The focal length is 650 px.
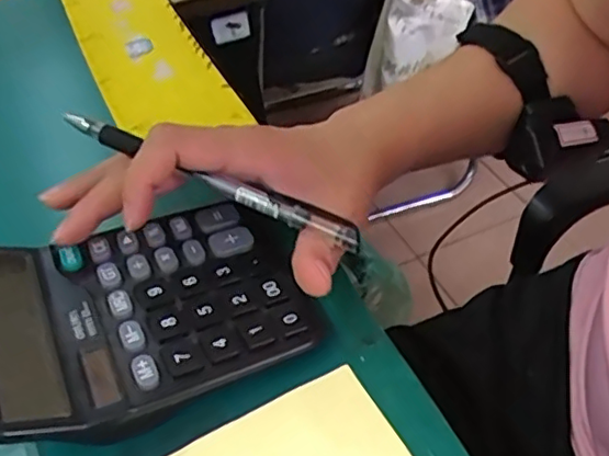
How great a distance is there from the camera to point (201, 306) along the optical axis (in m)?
0.312

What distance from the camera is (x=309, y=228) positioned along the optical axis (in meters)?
0.311

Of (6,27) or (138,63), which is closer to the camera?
(138,63)

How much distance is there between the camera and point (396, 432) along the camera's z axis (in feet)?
0.911

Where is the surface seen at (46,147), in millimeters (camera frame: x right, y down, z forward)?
(-345, -108, 921)

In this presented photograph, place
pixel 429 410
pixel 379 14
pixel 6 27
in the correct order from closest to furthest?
pixel 429 410
pixel 6 27
pixel 379 14

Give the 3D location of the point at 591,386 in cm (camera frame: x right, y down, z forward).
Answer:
(17.5, 9.7, 38.4)

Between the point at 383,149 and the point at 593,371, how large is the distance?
188mm

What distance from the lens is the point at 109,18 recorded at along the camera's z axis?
560mm

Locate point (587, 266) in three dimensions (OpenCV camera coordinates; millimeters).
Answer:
(224, 31, 500)

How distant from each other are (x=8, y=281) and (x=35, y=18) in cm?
45.3

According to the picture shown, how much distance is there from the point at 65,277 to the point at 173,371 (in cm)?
8.3

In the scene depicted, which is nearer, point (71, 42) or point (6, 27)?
point (6, 27)

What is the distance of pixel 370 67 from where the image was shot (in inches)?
46.35

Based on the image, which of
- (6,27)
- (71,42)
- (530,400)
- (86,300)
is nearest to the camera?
(86,300)

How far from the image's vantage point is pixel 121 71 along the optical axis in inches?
19.64

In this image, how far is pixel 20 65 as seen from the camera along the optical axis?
0.734 metres

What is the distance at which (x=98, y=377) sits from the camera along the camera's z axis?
28.3 cm

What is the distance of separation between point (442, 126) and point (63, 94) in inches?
24.06

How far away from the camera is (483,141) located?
1.374 ft

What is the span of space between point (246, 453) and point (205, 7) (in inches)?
25.12

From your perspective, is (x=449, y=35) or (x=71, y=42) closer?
(x=71, y=42)

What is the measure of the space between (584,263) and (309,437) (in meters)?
0.321
